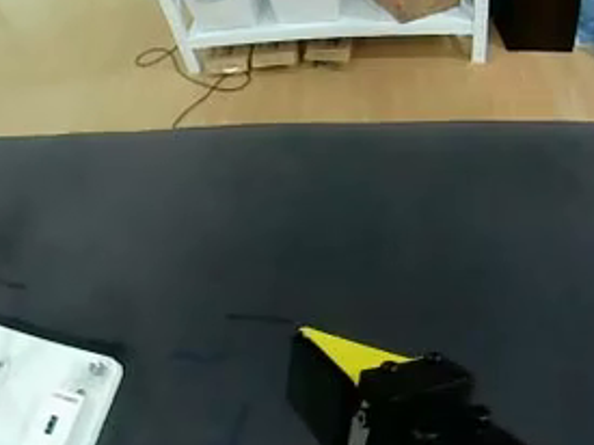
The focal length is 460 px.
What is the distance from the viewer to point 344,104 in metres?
1.40

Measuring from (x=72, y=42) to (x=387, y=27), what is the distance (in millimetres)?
1538

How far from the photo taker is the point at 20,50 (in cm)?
202.7

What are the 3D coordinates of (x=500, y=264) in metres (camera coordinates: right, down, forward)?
(0.139, 0.030, 0.286)

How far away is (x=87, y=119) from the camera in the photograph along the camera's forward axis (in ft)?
5.10

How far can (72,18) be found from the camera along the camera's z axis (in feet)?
6.96

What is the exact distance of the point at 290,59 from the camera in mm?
1525

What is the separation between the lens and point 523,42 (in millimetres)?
1419

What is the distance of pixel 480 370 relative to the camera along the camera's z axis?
0.816ft

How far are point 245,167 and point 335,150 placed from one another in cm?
7.6

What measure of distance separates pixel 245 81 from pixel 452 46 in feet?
2.52

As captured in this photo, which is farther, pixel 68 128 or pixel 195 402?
pixel 68 128

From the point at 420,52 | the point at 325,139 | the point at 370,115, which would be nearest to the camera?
the point at 325,139

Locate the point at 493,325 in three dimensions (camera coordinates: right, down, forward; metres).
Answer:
(0.127, 0.064, 0.263)

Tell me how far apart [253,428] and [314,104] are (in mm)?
1270

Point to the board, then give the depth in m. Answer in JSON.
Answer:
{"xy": [50, 387], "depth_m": 0.266}

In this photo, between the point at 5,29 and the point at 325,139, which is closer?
the point at 325,139

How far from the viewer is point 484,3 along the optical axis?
4.241 feet
